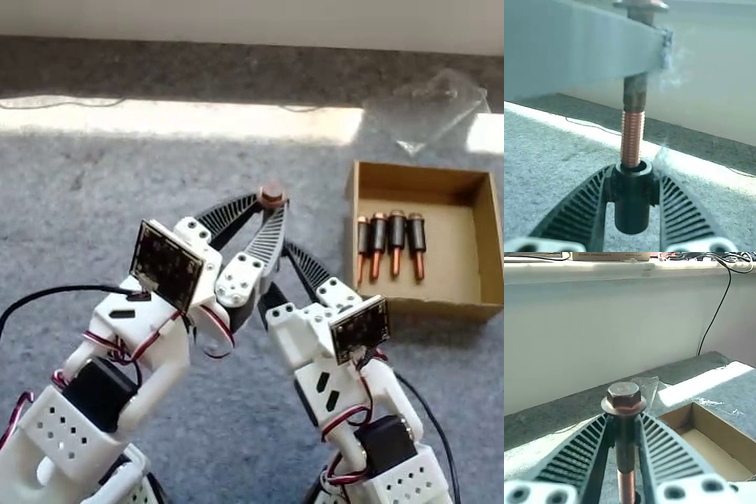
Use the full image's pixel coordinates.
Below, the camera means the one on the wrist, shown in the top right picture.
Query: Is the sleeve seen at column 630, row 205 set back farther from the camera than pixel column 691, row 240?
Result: Yes.
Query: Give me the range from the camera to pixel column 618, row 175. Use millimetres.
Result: 114mm.
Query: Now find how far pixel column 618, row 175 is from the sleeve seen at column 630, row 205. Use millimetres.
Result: 16mm.
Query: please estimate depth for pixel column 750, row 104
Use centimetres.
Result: 42.6cm.
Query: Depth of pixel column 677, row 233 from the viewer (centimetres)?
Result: 8.0cm.
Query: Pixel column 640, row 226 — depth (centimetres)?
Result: 12.3cm.
